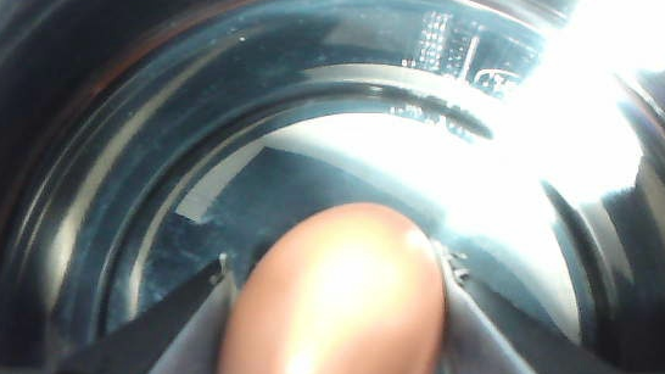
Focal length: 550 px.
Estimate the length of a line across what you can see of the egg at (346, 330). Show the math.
True span ~ 4.2 cm
Opposite edges: (225, 330), (443, 330)
Apparent span = 443 - 225 = 218 px
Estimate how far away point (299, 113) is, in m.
0.162
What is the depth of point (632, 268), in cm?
13.9
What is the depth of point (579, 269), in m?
0.150
